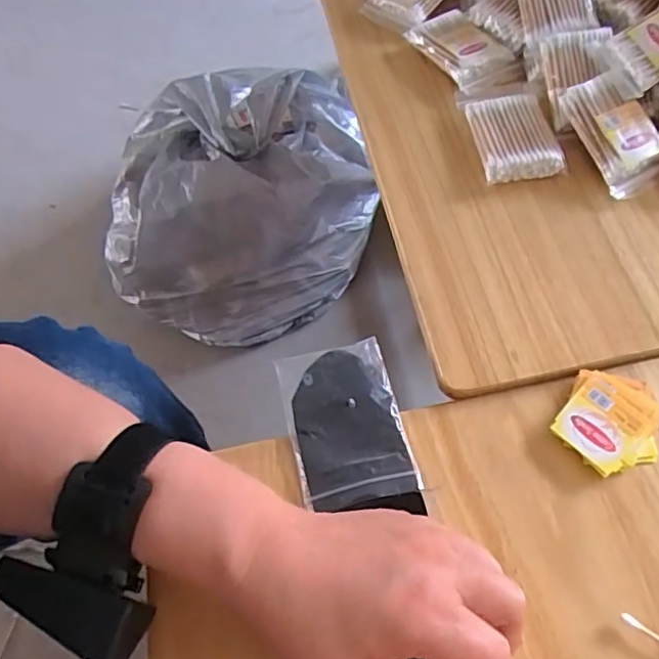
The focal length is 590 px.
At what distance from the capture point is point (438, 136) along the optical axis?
0.456 metres

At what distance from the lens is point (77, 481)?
268 mm

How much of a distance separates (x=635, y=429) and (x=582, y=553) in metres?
0.076

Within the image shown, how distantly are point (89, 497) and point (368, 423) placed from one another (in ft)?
0.503

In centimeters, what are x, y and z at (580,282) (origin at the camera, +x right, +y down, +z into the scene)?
(16.6, -3.1, 37.9)

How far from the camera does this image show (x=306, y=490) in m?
0.334

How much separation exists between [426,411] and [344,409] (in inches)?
1.96

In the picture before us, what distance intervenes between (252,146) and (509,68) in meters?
0.442

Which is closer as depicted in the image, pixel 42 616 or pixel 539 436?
pixel 42 616

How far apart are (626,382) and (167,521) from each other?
0.265m

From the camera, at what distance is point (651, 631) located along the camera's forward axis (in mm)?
277

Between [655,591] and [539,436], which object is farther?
[539,436]

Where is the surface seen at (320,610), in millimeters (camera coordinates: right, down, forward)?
(-3, 117, 245)

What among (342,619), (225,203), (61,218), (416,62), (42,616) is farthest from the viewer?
(61,218)

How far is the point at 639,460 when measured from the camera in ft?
1.049

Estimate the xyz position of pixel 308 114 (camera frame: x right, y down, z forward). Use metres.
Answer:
(-0.032, -0.356, 0.992)

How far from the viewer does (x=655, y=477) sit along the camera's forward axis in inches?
12.50

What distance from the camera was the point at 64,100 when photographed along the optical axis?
4.525 ft

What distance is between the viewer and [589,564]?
298 millimetres

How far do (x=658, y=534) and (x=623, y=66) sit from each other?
328 millimetres

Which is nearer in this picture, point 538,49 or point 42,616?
point 42,616

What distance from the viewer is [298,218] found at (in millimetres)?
866

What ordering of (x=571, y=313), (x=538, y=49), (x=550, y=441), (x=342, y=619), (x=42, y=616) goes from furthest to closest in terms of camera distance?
1. (x=538, y=49)
2. (x=571, y=313)
3. (x=550, y=441)
4. (x=42, y=616)
5. (x=342, y=619)
